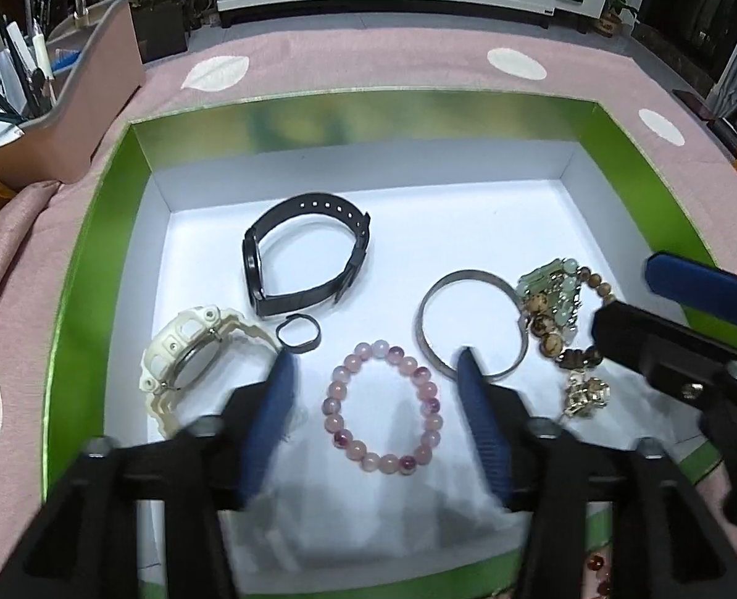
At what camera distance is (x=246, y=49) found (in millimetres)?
304

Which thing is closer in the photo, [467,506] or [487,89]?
[467,506]

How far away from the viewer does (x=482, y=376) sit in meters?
0.104

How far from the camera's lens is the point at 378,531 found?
13.8cm

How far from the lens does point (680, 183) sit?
26.2 cm

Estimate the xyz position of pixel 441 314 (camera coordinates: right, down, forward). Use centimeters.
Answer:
(3.6, 0.8, 18.8)

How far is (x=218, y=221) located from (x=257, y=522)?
16.3 centimetres

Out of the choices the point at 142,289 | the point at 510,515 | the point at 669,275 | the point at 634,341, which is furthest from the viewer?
the point at 142,289

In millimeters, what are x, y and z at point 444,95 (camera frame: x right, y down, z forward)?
(39, -103, 170)

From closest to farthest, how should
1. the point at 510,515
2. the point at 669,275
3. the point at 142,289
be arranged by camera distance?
the point at 669,275 → the point at 510,515 → the point at 142,289

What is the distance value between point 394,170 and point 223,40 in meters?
1.512

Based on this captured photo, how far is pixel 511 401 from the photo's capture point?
0.092m

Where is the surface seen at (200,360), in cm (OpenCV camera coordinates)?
(-7.1, 2.8, 15.0)

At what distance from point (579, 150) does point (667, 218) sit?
0.085 meters

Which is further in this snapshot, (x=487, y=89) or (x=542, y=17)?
(x=542, y=17)

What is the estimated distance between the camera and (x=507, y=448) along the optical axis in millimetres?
76

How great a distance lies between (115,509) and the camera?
5.5 cm

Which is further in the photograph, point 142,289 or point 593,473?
point 142,289

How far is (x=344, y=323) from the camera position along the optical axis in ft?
0.601

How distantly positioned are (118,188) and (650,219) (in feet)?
0.894

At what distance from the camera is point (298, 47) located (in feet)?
1.035

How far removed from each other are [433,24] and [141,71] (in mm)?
1511

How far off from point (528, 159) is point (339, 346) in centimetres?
16.7
